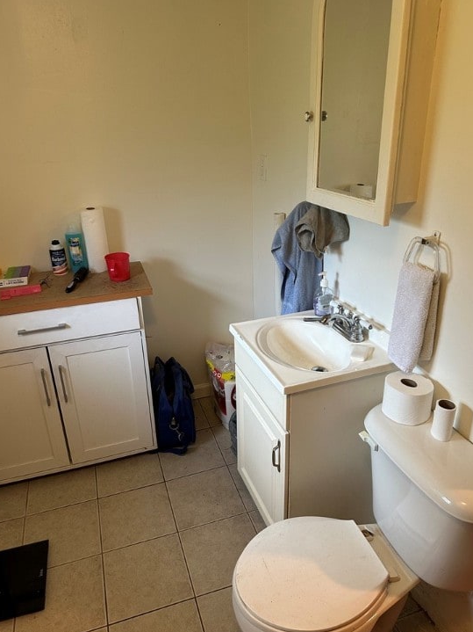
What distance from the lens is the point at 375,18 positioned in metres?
1.21

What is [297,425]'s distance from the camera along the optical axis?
4.50 ft

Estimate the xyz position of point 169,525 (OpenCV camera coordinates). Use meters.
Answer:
(-0.27, 0.84, 1.82)

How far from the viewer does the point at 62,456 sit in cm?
206

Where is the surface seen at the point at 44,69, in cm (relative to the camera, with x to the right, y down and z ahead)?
(-80, -102, 192)

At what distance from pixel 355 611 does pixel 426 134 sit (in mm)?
1203

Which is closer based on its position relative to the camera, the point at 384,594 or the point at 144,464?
the point at 384,594

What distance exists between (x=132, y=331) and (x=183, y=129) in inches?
39.1

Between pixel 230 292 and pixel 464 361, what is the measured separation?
1.52 m

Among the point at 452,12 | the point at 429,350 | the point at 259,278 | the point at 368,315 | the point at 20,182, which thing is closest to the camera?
the point at 452,12

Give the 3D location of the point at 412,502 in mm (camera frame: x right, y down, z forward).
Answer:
(455, 480, 1164)

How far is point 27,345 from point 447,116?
164 cm

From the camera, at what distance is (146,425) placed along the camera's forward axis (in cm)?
214

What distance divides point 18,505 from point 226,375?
1.06 meters

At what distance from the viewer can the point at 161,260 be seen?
2348 mm

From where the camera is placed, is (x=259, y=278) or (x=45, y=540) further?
(x=259, y=278)

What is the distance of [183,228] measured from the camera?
233 centimetres

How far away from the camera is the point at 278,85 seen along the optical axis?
1924mm

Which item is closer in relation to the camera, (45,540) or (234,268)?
(45,540)

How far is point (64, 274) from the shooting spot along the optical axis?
2.11 m

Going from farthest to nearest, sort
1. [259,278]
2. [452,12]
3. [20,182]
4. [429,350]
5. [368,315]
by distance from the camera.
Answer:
[259,278] → [20,182] → [368,315] → [429,350] → [452,12]

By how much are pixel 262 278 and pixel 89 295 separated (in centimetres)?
94

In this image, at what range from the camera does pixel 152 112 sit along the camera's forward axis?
2.11 meters
